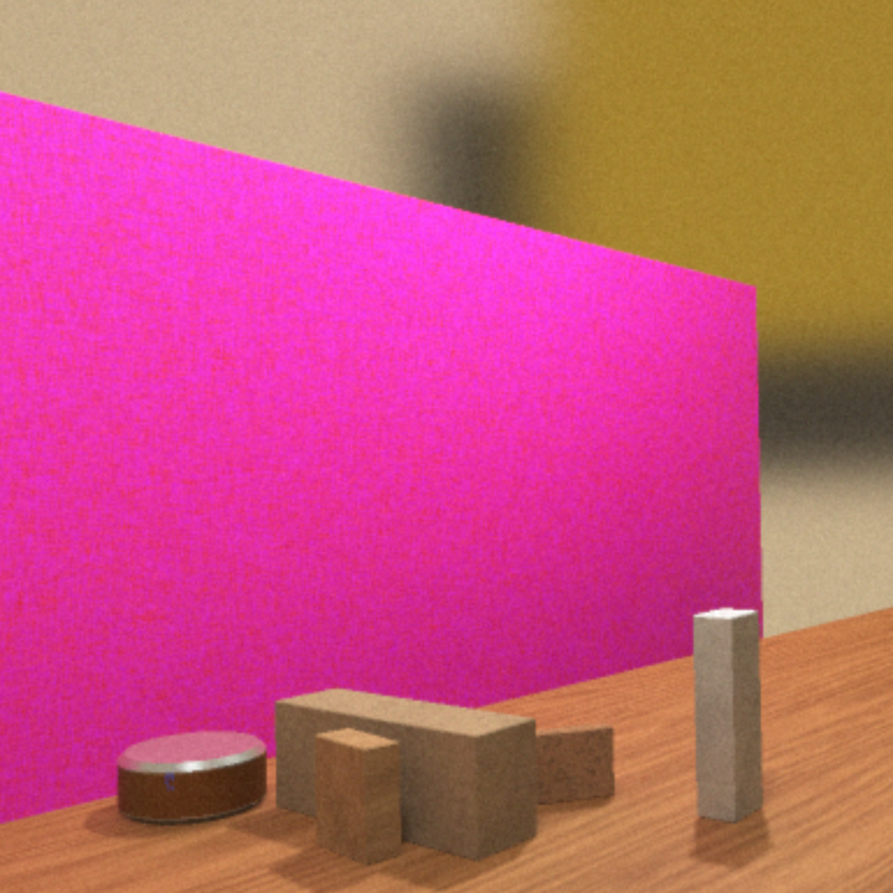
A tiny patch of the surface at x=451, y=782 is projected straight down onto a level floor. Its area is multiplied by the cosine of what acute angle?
roughly 90 deg
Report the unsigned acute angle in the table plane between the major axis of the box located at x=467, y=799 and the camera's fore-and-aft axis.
roughly 47 deg
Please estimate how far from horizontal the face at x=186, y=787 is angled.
roughly 90 deg
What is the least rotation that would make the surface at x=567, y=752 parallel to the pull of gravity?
roughly 0 deg
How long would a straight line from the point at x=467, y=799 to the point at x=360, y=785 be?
roughly 5.4 cm
